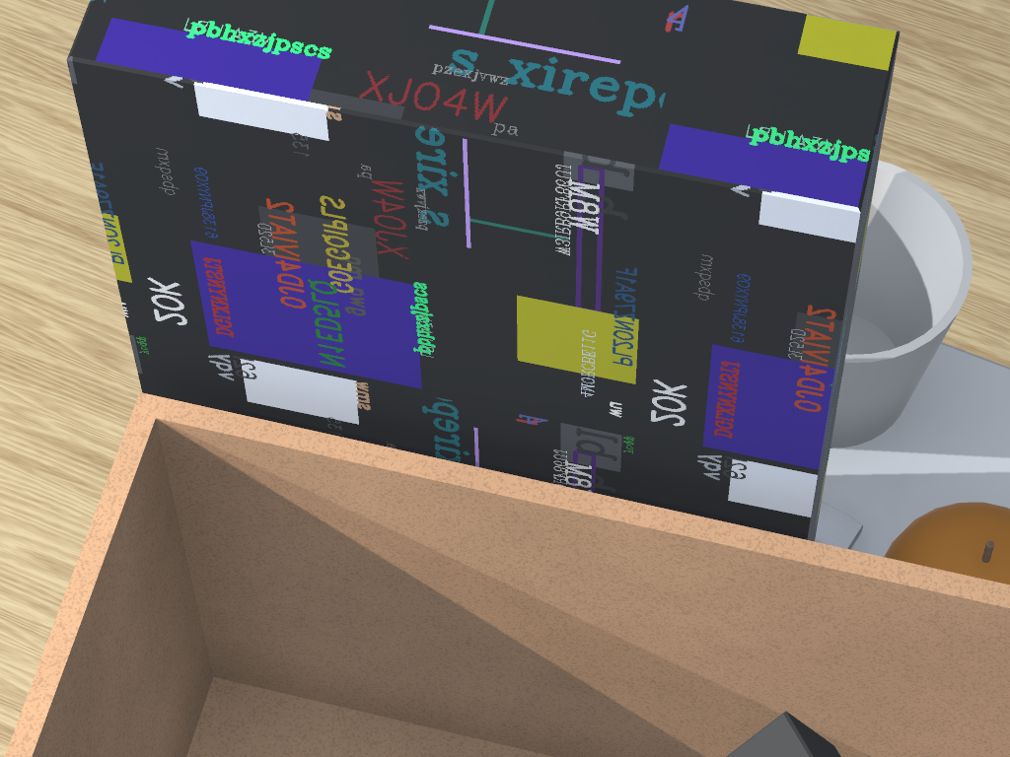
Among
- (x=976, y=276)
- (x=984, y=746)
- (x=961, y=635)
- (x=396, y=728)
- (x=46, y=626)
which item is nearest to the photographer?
(x=961, y=635)

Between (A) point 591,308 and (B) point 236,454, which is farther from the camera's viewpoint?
(B) point 236,454

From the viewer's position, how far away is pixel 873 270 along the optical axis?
1.011 meters

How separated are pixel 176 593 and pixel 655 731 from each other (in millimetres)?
151

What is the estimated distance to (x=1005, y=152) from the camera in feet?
6.691

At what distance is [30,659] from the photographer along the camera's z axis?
185.4 centimetres

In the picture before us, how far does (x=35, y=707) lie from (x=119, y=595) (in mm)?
55

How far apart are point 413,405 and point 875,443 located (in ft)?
0.800

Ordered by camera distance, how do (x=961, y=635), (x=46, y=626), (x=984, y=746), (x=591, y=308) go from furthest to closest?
(x=46, y=626), (x=984, y=746), (x=961, y=635), (x=591, y=308)

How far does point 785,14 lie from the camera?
718mm

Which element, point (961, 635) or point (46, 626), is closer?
point (961, 635)

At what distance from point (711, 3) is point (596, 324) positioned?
0.295 feet

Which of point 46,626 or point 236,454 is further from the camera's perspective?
point 46,626

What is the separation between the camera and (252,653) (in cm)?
94.1

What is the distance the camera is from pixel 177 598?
89.2 cm

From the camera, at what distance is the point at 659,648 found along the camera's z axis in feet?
2.833

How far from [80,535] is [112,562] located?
1102mm

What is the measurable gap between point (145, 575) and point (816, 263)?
0.237 meters

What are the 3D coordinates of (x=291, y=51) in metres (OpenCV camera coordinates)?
(-0.051, -0.078, 0.714)

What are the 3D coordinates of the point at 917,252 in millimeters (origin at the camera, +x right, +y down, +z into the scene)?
(136, -41, 990)

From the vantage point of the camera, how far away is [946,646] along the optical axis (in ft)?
2.680

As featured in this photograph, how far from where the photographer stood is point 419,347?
31.10 inches

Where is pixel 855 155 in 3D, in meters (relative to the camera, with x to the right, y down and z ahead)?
(0.081, -0.052, 0.697)
